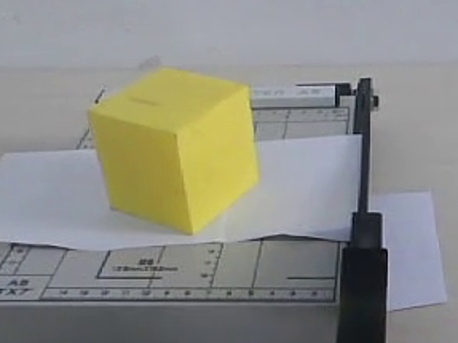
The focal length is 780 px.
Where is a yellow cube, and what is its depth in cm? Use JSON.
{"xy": [174, 137], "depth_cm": 37.5}
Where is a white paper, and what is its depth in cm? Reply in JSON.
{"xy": [39, 198], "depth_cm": 44.6}
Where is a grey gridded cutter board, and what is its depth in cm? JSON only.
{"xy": [262, 297], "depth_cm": 36.2}
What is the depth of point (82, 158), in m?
0.48
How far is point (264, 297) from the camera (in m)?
0.36
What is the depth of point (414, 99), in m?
0.61
